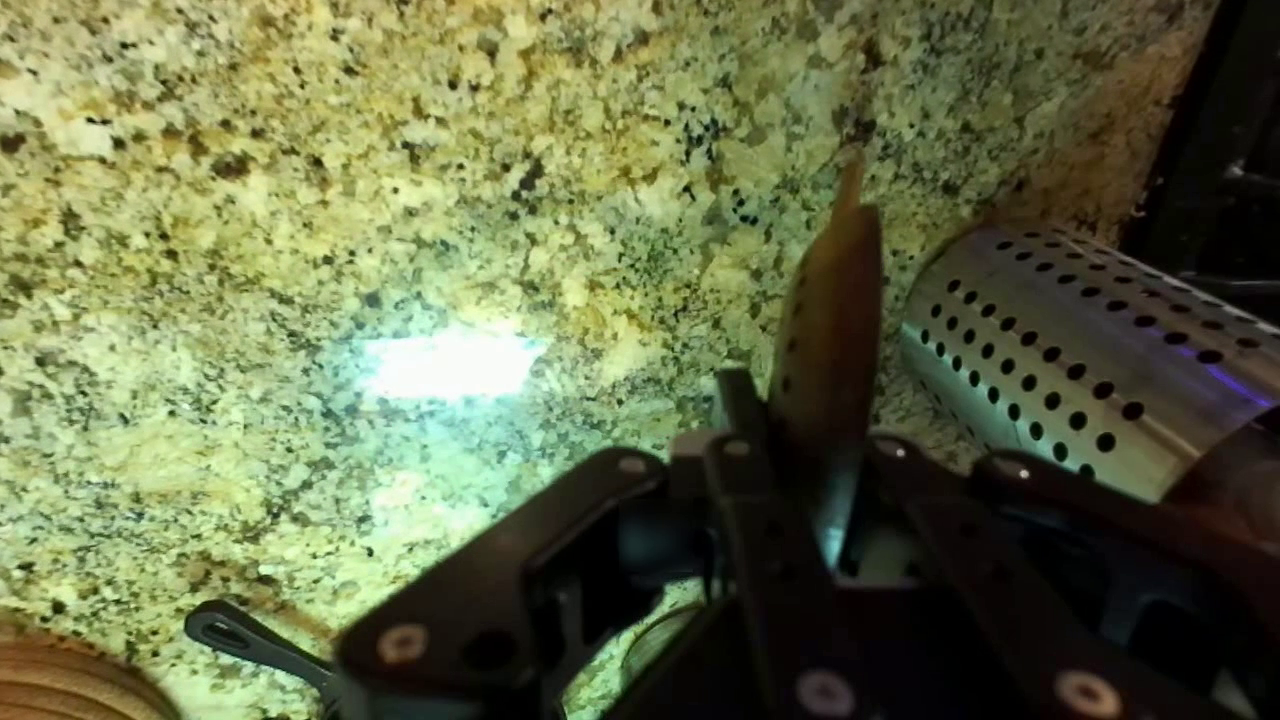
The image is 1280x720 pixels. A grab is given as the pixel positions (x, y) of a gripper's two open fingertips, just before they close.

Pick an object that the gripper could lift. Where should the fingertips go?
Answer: [[174, 604], [315, 604]]

